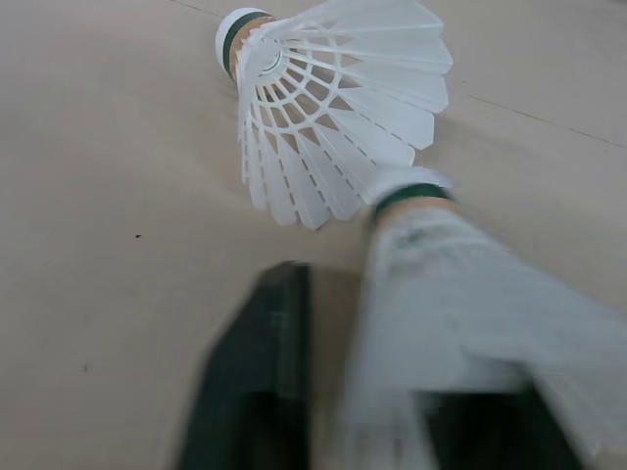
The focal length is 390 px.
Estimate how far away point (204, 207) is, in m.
0.111
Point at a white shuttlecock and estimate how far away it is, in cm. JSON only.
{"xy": [340, 80], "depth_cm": 13.0}
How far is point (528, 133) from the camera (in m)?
0.141
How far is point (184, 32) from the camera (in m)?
0.148
